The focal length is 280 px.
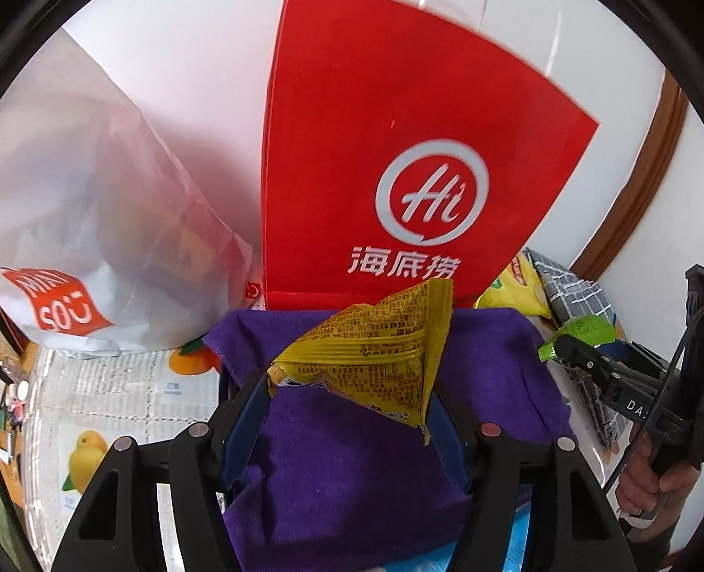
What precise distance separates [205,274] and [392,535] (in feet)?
0.822

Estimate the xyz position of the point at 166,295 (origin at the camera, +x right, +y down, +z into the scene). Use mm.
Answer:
(-127, 5, 160)

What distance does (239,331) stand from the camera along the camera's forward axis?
0.209 meters

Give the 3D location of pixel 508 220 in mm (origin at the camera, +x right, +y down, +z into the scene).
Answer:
(128, -55, 198)

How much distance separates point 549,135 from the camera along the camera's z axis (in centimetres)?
13.7

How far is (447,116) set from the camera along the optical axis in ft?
0.434

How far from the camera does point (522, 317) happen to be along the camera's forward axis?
0.301m

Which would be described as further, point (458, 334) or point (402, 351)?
point (458, 334)

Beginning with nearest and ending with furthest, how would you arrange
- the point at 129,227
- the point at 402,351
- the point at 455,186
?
the point at 402,351 → the point at 129,227 → the point at 455,186

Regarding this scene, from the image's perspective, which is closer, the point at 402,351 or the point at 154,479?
the point at 154,479

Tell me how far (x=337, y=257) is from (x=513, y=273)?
0.903 feet

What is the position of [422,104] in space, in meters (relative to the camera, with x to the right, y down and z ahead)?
(0.039, -0.100, 0.126)

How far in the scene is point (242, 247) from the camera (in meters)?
0.267

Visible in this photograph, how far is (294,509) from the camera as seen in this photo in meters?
0.151

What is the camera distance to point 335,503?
160mm

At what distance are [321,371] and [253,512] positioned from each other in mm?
127

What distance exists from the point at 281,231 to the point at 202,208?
0.076m

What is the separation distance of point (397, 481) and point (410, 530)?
0.153 feet

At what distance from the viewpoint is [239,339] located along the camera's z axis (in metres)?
0.206

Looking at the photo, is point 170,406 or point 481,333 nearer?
point 170,406

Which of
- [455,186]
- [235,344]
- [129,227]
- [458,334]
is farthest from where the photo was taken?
[458,334]

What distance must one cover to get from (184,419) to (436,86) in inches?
11.34

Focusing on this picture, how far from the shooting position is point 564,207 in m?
0.381
